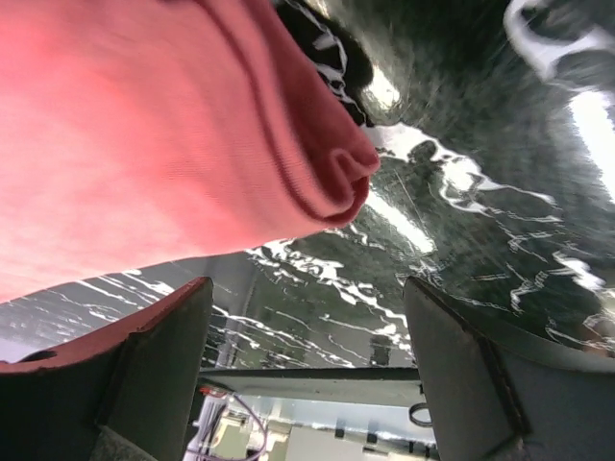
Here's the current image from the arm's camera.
Operator: Is the spot at pixel (192, 304) nearer than 6 centimetres to the camera or not? Reply YES or NO.
Robot: NO
Operator: What distance is there between the spot at pixel (323, 31) and the spot at pixel (275, 49)? In cm, please. Number only.
Robot: 1.3
Operator: Tell me if the spot at pixel (275, 49) is beyond 3.9 centimetres from the camera. Reply YES or NO.
Robot: YES
